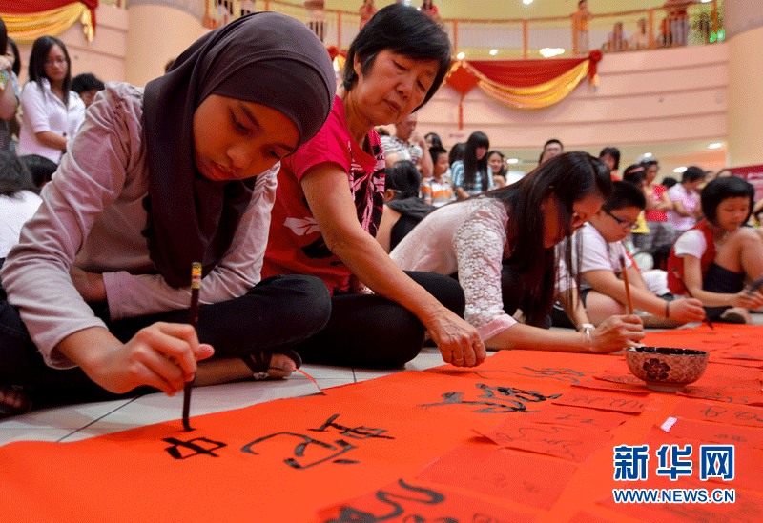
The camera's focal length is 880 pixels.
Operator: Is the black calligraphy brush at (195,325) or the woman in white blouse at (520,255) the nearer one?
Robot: black calligraphy brush
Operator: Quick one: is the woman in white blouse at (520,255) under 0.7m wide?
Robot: yes
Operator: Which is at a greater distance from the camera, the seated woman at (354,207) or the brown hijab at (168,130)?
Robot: seated woman
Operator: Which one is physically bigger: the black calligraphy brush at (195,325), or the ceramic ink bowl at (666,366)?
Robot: black calligraphy brush
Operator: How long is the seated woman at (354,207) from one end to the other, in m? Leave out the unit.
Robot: 0.72
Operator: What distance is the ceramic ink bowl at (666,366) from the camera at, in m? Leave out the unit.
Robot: 1.52
